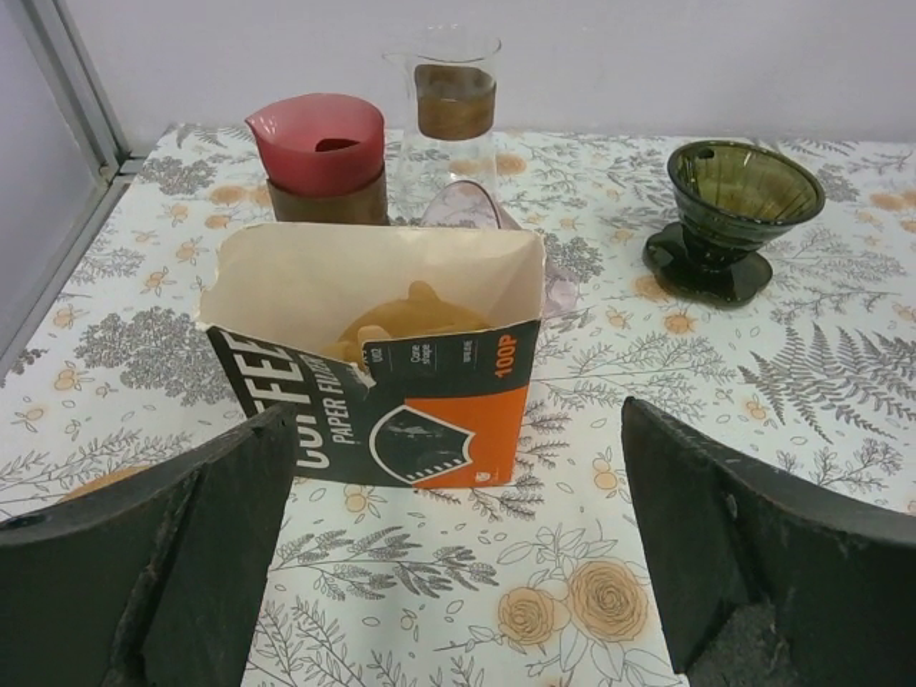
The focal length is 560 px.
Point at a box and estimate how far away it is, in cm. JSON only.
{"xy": [431, 421], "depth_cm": 25.5}
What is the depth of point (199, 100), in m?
0.548
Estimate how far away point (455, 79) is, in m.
0.414
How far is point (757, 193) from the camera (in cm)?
42.2
